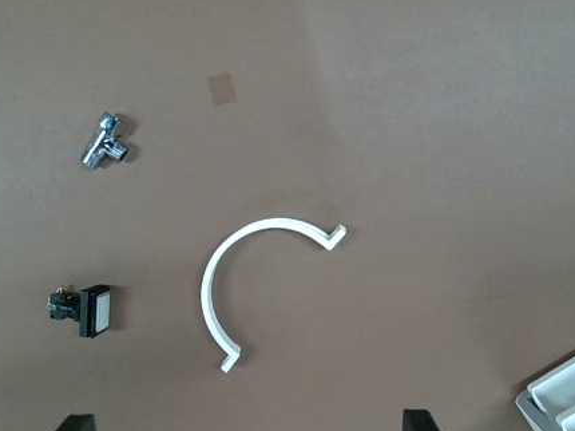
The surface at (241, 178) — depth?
54.9 centimeters.
